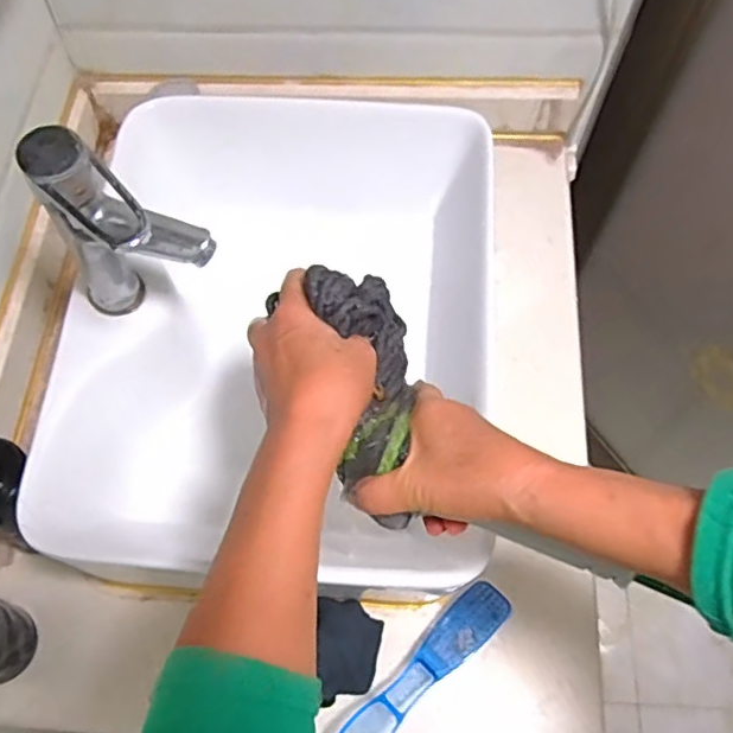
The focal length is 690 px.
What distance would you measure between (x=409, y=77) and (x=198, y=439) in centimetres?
45.7

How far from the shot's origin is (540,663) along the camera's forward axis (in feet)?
1.87

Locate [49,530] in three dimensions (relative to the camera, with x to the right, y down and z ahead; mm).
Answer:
(-245, 127, 506)

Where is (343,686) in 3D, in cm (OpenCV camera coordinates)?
(-2.0, 26.8, 54.2)

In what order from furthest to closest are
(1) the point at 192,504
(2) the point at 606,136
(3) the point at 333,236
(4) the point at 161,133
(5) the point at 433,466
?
(2) the point at 606,136, (3) the point at 333,236, (4) the point at 161,133, (1) the point at 192,504, (5) the point at 433,466

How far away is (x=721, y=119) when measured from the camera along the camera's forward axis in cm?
87.0

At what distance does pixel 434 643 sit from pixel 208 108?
1.814ft

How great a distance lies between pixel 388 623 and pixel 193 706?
338 millimetres

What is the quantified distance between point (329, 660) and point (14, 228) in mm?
512

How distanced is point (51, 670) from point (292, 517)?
1.279 feet

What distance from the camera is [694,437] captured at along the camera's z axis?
1.09 meters

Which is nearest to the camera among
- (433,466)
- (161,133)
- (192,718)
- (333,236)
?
(192,718)

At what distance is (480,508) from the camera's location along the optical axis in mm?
372

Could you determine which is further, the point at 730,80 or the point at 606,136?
the point at 606,136

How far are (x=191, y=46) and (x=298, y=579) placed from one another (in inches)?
25.94

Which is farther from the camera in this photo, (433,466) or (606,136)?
(606,136)

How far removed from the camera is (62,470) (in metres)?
0.53

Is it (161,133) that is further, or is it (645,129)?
(645,129)

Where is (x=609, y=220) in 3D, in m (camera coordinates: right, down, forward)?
(0.358, -0.209, 1.073)

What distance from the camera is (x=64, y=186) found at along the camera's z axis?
459 mm

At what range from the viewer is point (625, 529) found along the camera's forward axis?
1.095 feet

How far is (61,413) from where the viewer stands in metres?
0.55

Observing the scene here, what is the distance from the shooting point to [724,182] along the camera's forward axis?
2.982 feet
